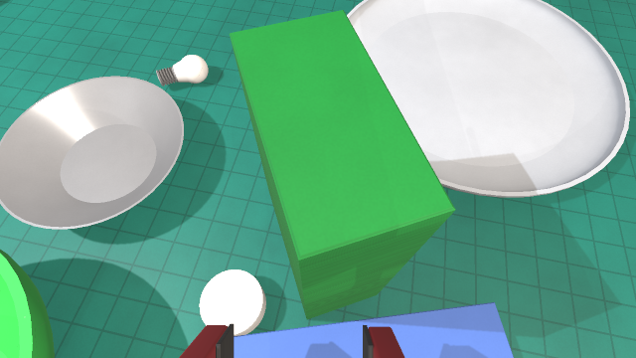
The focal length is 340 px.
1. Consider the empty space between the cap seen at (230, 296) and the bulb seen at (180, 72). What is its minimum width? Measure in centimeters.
14
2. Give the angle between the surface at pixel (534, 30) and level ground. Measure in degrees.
13
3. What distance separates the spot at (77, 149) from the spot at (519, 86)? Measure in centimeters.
31
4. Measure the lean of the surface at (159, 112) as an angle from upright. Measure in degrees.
49
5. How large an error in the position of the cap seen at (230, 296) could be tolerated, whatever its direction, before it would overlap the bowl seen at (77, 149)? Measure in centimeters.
6
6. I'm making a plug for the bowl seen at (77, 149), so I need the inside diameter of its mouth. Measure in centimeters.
10
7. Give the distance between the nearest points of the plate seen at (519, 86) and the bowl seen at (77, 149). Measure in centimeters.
10
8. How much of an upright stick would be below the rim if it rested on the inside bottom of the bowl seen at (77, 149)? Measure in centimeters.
2
